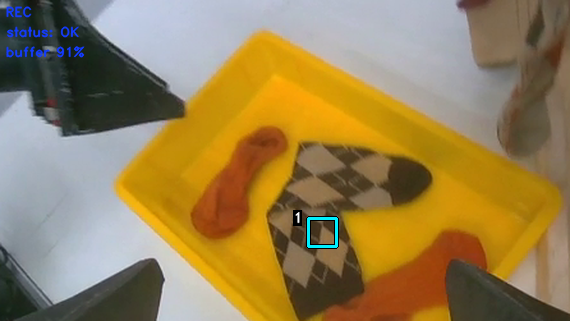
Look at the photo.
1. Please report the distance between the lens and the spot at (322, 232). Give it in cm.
50.2 centimeters
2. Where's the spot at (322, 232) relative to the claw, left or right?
Right
